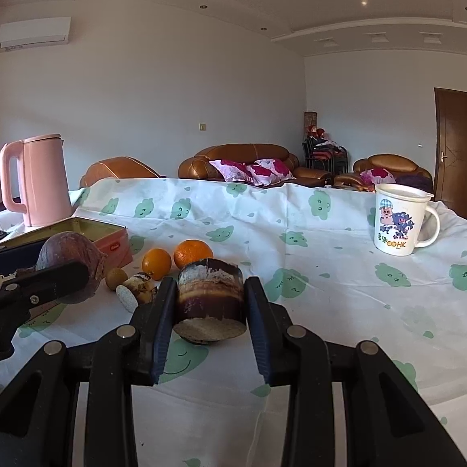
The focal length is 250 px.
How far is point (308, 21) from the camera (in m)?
2.646
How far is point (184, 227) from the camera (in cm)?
45.5
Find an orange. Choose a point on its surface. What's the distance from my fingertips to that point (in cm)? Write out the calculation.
Where the fingertips would meet: pixel (210, 288), depth ≈ 12.9 cm
Orange: pixel (190, 250), depth ≈ 29.1 cm
Ahead = object depth − fingertip depth = 29.1 − 12.9 = 16.2 cm
Right of the fingertips ≈ -2.2 cm
Down from the fingertips ≈ 0.0 cm
Total distance = √(ahead² + right² + down²) = √(16.2² + (-2.2)² + 0.0²) = 16.3 cm
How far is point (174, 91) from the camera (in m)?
2.736
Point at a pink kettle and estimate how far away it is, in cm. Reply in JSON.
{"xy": [44, 205], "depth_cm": 50.0}
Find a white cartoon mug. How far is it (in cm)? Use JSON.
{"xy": [402, 206], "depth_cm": 27.6}
